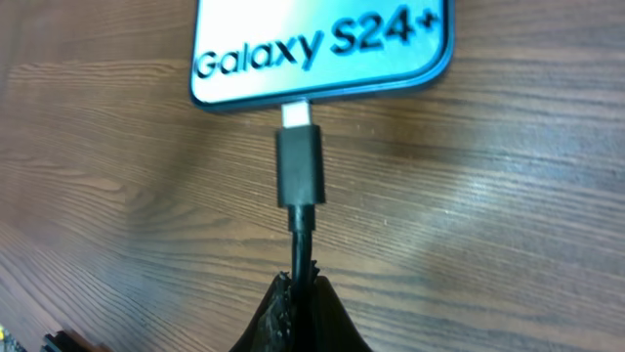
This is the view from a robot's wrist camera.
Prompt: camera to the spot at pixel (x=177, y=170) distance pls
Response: approx. 349 millimeters

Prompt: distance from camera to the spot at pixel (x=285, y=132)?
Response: approx. 86 millimeters

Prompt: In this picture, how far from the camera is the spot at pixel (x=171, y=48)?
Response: approx. 386 millimeters

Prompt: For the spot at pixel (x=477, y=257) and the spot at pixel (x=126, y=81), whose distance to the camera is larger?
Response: the spot at pixel (x=126, y=81)

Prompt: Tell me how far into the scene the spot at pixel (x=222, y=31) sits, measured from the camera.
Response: approx. 94 millimeters

